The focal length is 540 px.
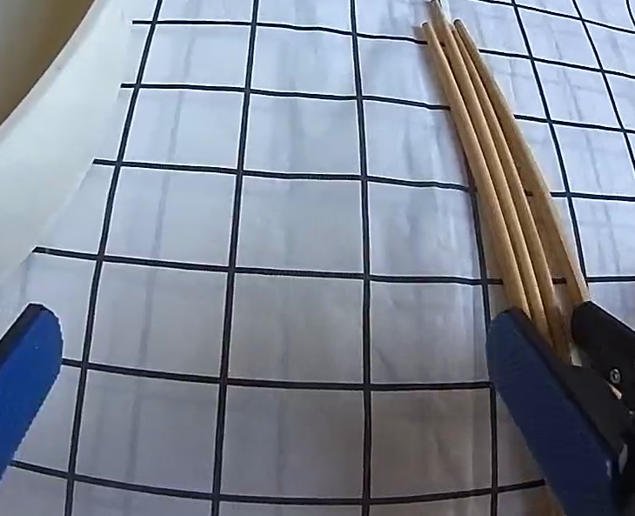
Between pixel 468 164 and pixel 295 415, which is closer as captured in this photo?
pixel 295 415

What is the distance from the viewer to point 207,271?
0.181m

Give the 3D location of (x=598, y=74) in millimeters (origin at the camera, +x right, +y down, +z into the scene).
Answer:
(153, -91, 244)

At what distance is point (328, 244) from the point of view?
0.190 meters

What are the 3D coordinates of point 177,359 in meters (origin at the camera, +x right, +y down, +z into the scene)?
(-0.045, 0.034, 0.169)

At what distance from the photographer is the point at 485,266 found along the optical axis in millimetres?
196

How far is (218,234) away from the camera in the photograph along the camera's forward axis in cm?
18.6

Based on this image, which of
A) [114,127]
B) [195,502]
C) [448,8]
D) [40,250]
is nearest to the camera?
[195,502]

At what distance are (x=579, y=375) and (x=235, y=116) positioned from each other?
16.2 centimetres

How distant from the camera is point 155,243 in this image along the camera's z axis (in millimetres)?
181

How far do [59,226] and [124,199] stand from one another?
2.7 centimetres

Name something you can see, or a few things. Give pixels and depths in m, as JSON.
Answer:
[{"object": "white oval tub", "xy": [94, 65], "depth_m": 0.129}]

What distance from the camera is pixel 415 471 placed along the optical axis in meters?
0.166

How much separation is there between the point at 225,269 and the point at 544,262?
0.396ft

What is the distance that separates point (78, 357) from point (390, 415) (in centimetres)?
10.4

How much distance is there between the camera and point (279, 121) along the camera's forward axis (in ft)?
0.676

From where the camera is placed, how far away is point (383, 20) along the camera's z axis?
235 mm

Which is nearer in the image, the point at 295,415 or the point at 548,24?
the point at 295,415
